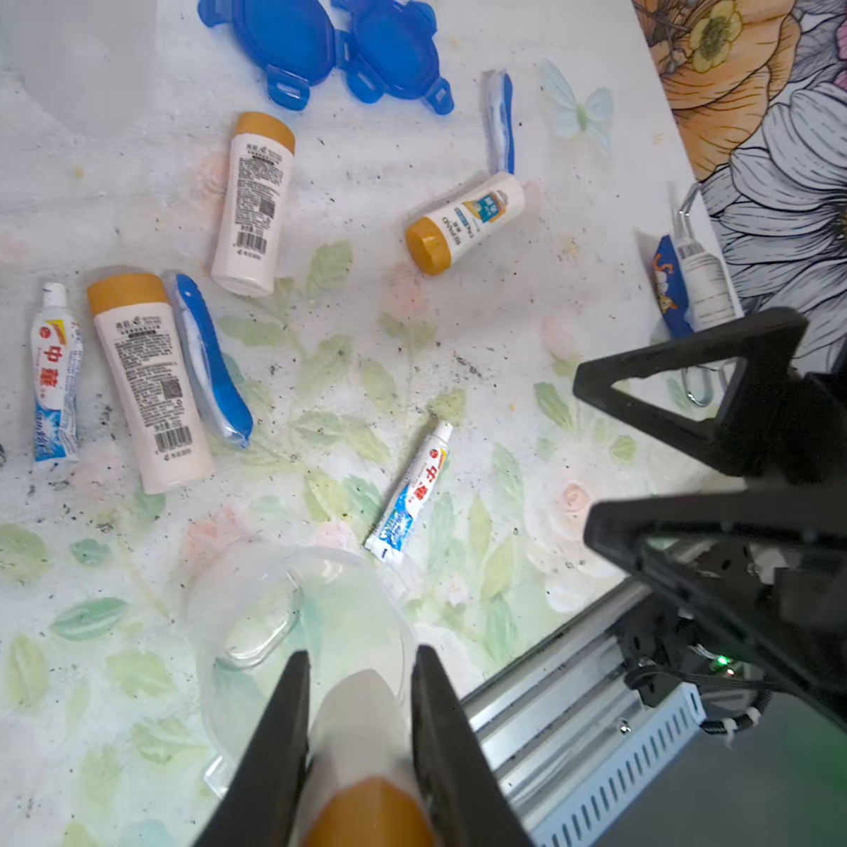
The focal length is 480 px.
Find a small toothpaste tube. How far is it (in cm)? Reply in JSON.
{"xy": [388, 539], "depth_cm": 32.7}
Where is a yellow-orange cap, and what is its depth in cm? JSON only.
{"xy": [129, 289], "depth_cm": 27.4}
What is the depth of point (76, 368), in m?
0.264
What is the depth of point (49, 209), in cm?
28.4
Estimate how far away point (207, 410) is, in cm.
29.9
